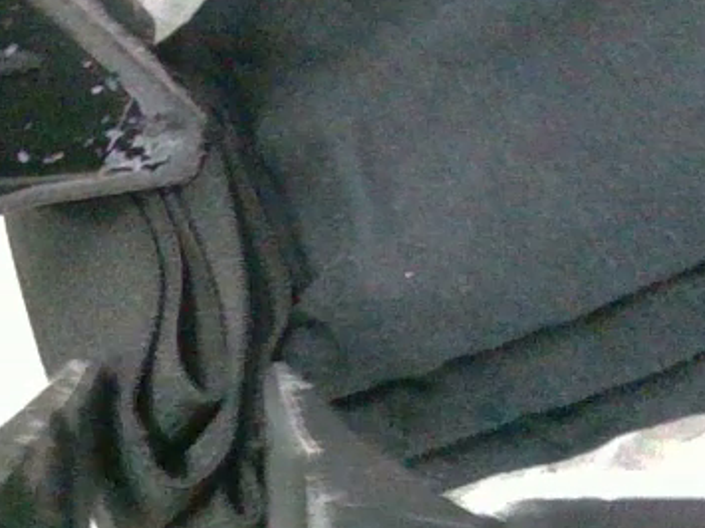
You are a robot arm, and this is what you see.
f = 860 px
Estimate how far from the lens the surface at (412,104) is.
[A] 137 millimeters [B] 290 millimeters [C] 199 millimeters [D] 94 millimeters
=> A
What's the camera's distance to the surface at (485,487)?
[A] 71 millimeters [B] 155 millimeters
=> B
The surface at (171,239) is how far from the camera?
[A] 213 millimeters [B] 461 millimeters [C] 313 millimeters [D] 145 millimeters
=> D
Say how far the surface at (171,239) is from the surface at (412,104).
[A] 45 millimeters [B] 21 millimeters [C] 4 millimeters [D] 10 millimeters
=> A
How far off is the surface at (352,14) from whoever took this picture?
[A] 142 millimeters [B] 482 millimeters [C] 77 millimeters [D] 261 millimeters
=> A
